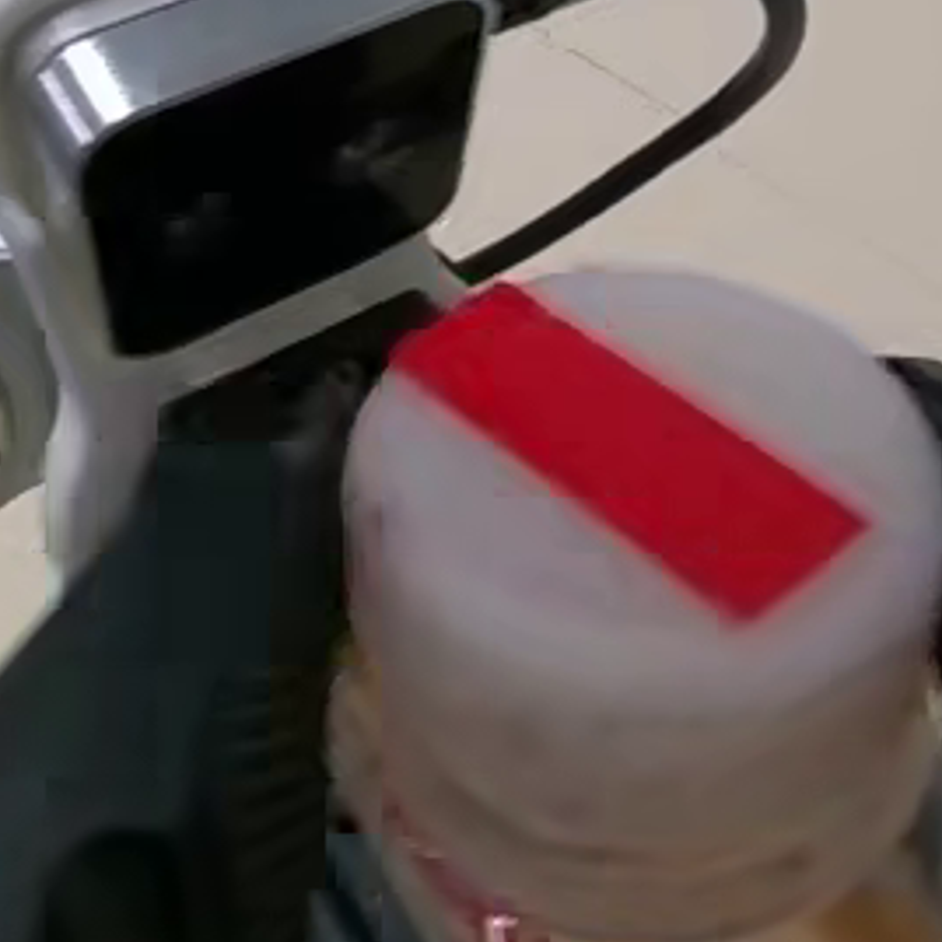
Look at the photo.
Measure the width of the white cap @ <618, 523> from the image. Measure in cm. No need to be exact. 4
